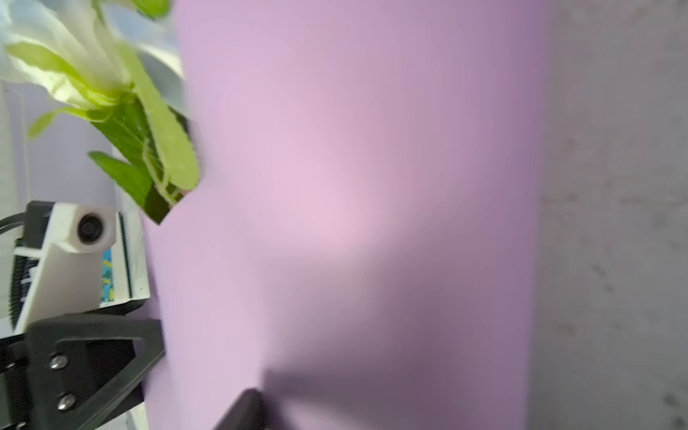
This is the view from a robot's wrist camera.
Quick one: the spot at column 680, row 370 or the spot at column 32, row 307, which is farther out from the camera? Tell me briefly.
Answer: Farther: the spot at column 32, row 307
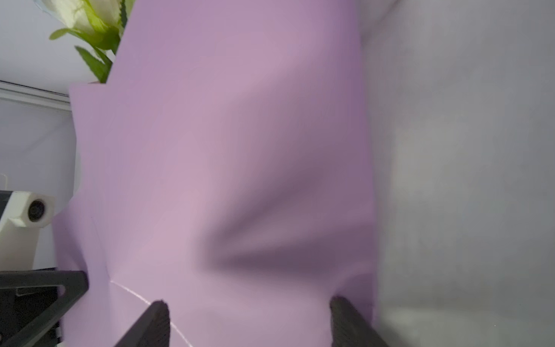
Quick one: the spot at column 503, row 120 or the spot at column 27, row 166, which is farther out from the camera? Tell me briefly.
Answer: Farther: the spot at column 27, row 166
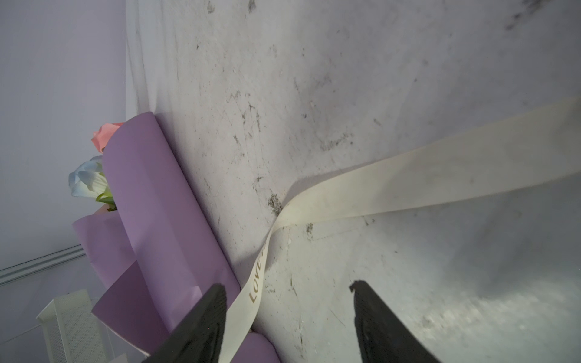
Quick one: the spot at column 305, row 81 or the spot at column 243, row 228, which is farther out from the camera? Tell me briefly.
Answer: Farther: the spot at column 243, row 228
